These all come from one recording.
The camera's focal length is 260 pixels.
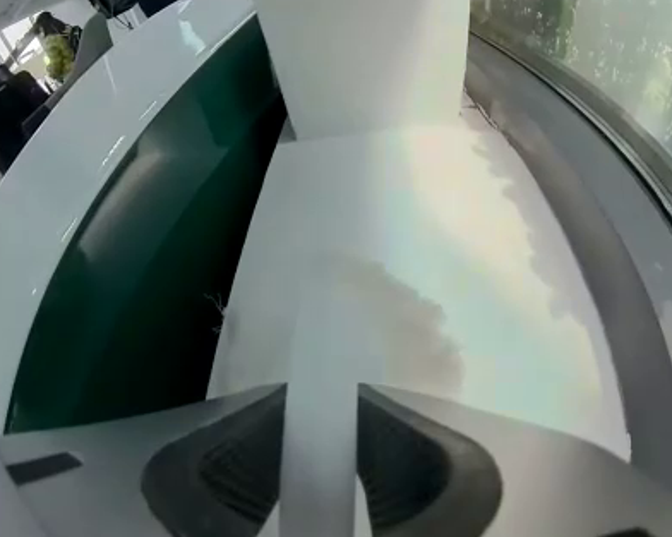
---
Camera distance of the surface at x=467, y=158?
around 8.7 inches
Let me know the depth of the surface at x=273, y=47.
around 7.5 inches
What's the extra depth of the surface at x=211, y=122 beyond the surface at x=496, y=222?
around 1.6 inches
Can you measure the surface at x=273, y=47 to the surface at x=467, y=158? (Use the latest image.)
around 8.4 inches
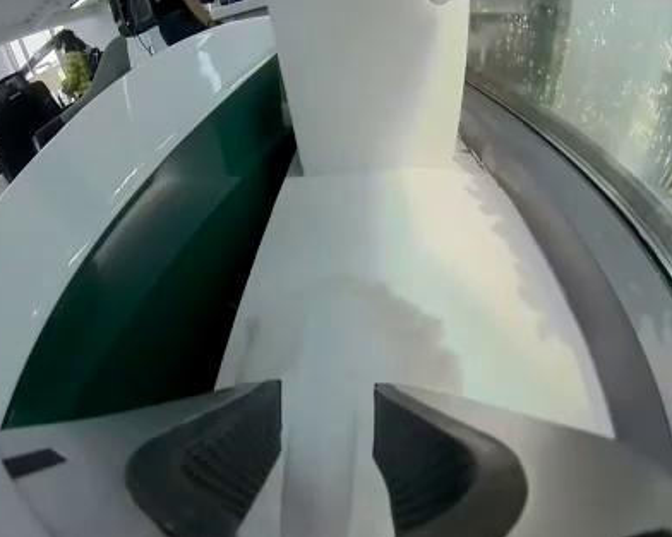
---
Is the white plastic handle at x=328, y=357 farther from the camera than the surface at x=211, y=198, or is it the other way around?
the surface at x=211, y=198
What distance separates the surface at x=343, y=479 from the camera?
around 5.1 inches
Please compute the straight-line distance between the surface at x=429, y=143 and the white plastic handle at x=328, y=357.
around 9.9 inches
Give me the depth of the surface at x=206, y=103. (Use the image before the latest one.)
around 8.4 inches
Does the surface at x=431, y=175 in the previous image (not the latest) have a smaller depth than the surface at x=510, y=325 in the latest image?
no
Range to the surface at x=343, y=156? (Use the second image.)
around 11.4 inches
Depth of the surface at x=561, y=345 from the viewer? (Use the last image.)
around 6.1 inches
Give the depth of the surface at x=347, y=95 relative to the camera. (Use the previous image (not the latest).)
around 9.1 inches
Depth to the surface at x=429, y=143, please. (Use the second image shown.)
around 10.6 inches
